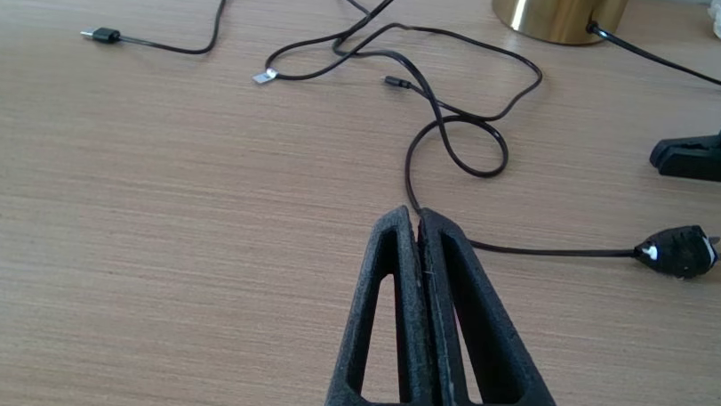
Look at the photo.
The photo places pixel 429,134 at a depth of 41.8 cm.
The z-distance from the camera to pixel 225,222 is 34.9 cm.
In this image, the depth of pixel 169,377 is roughly 27.8 cm.
The camera is separated from pixel 188,184 by 37.0 cm.
The distance between the lens and pixel 673,176 is 40.3 cm.
Seen from the camera, pixel 683,18 lies at a depth of 55.4 cm.
